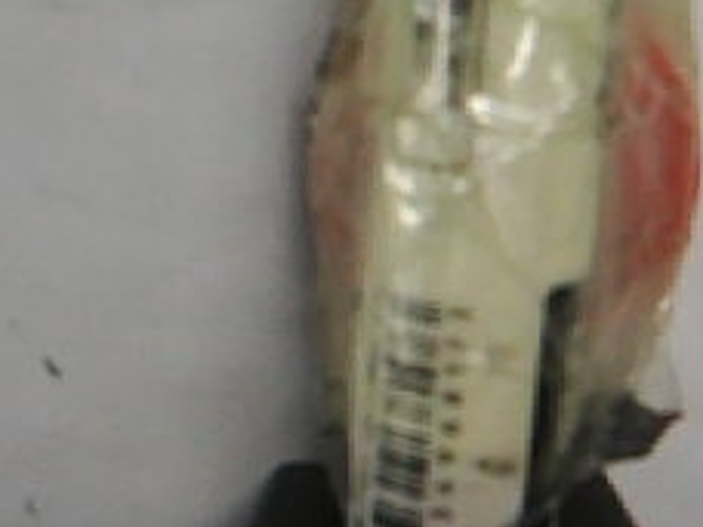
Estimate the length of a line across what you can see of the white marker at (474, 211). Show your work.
Real size: about 2.7 cm
Endpoints: (307, 207), (695, 217)
Size in pixels = sqrt((695 - 307)^2 + (217 - 207)^2) = 388 px
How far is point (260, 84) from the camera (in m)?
0.12
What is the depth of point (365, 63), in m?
0.09
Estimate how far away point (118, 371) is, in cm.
12.3
